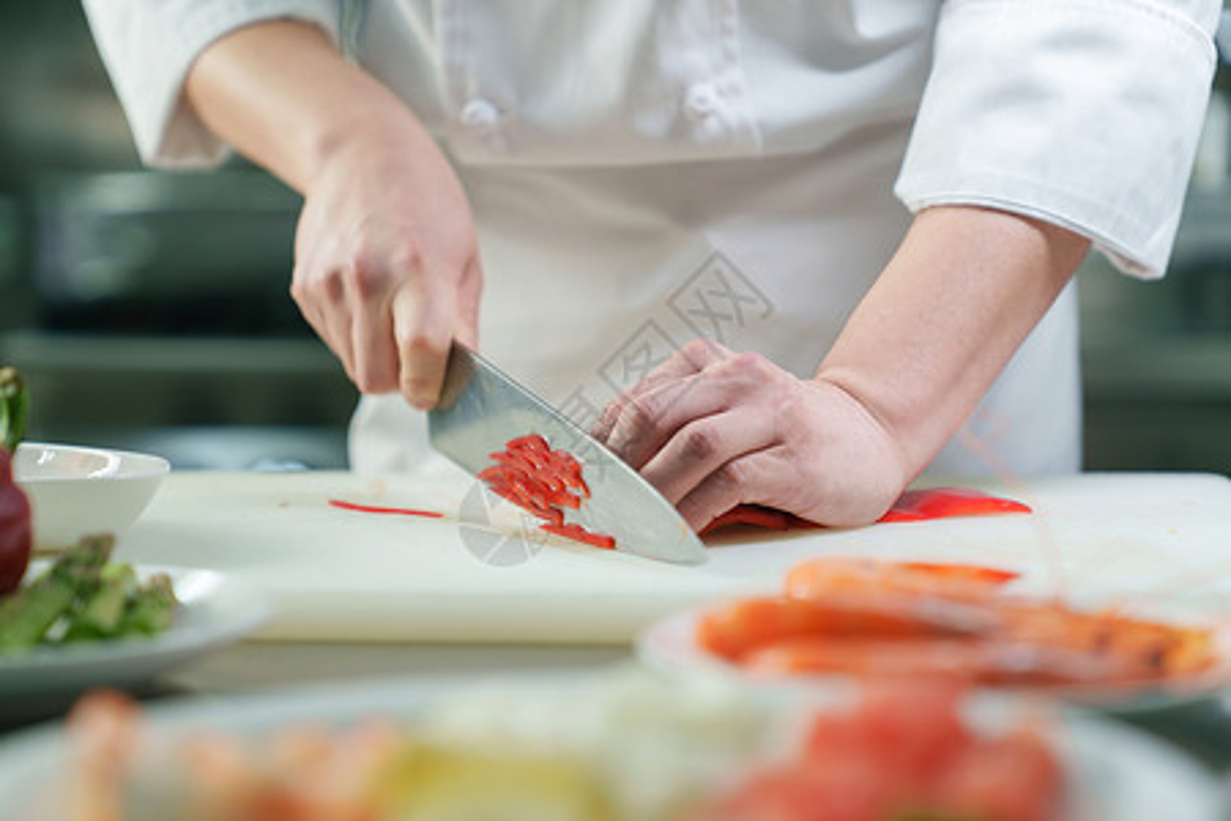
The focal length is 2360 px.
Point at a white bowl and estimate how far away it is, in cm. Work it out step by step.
Location: (83, 491)
Opposite edges: (25, 493), (160, 483)
Size in pixels = √((160 − 25)² + (493 − 483)²) = 135 px
Real size ≈ 5.9 cm
Distance from the camera = focal length × real size / size in pixels = 2360 × 5.9 / 135 = 103.1 cm
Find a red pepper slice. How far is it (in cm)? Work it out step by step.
Location: (895, 515)
Opposite edges: (701, 532), (1024, 504)
Size in pixels = √((1024 − 701)² + (532 − 504)²) = 324 px
Real size ≈ 16.0 cm
Distance from the camera = focal length × real size / size in pixels = 2360 × 16.0 / 324 = 116.5 cm
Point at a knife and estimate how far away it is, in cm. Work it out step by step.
Location: (603, 472)
Opposite edges: (444, 381), (704, 559)
Size in pixels = √((704 − 444)² + (559 − 381)²) = 315 px
Real size ≈ 14.8 cm
Distance from the camera = focal length × real size / size in pixels = 2360 × 14.8 / 315 = 110.9 cm
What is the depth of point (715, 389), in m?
1.090
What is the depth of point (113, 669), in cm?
78.2
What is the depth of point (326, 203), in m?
1.222
